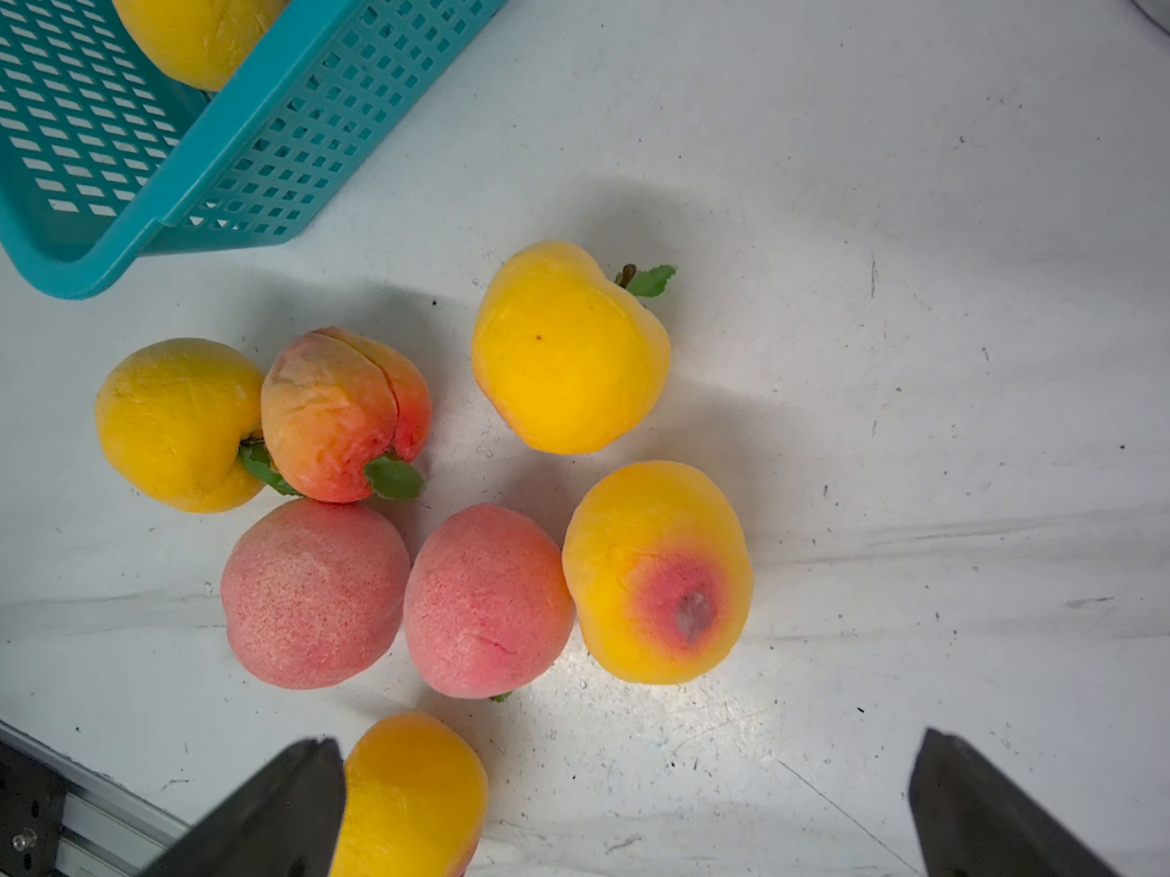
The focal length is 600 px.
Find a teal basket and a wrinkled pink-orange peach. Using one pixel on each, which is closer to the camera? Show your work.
Teal basket: pixel (110, 166), depth: about 27.5 cm
Wrinkled pink-orange peach: pixel (343, 389), depth: about 24.7 cm
Compare the depths: 24.7 < 27.5
Answer: wrinkled pink-orange peach
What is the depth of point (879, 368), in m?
0.252
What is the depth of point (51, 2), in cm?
30.6
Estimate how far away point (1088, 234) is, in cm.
23.1
